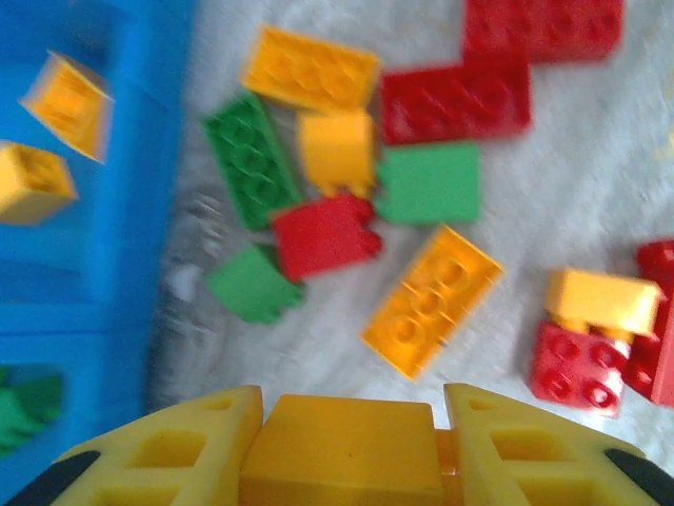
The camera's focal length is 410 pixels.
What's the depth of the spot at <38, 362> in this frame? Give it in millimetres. Maybe 170 mm.
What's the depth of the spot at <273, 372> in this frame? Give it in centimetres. Depth: 22 cm.
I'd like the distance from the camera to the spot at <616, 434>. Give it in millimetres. 181 mm or so.
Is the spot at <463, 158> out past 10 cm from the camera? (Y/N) Y
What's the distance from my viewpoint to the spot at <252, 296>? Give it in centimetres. Somewhere near 20 cm.
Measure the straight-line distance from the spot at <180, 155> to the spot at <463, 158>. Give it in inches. They're about 6 in apart.
